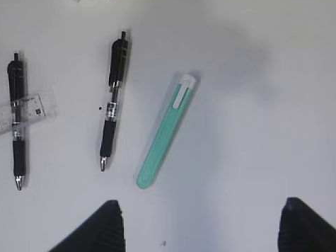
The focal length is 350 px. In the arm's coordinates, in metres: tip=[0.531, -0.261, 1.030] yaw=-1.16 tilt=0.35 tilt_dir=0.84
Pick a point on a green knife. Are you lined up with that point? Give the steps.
Green knife: pixel (166, 131)
Going straight down, the gripper lands at: (228, 136)
Offset right in the picture ≈ -0.063 m
Offset up in the picture ≈ 0.005 m
Picture right, in the arm's axes = (cos(yaw), sin(yaw)) = (cos(-1.16), sin(-1.16)) = (0.399, -0.917)
Picture up, in the arm's axes = (-sin(yaw), cos(yaw)) = (0.917, 0.399)
Move = offset right · picture right + offset up · picture up = -0.063 · (0.399, -0.917) + 0.005 · (0.917, 0.399) = (-0.021, 0.060) m
New position = tip + move = (0.531, -0.261) + (-0.021, 0.060) = (0.510, -0.201) m
Distance to move = √((-0.021)² + 0.060²) = 0.064 m
Lined up (within 0.02 m)? 0.064 ≥ 0.02, so no
